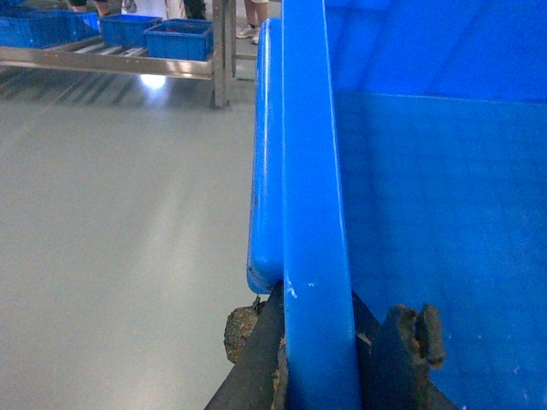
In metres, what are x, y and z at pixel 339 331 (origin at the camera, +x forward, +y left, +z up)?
(0.073, -0.012, -0.025)

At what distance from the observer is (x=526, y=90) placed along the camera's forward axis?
0.30 metres

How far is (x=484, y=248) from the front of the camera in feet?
0.85

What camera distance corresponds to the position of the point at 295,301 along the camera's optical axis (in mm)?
75

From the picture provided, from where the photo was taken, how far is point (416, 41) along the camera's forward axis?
253 mm

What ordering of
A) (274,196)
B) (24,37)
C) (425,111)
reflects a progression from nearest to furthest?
(274,196), (425,111), (24,37)

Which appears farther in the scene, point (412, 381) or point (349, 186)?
point (349, 186)

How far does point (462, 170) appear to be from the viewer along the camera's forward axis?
0.29 meters

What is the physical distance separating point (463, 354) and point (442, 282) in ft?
0.16

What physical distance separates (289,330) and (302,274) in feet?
0.04

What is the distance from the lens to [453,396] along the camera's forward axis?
0.22 m

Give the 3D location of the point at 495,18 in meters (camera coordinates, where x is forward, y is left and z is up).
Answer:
(0.236, -0.145, 0.134)

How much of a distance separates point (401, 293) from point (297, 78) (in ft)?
0.60

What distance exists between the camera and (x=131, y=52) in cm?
201.9

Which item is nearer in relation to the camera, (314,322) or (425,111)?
(314,322)

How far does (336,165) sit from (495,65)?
0.873 ft

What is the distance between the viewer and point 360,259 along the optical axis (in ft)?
0.82

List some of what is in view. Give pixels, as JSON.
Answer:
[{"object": "blue box", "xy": [179, 38]}, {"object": "metal shelf", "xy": [111, 64]}]
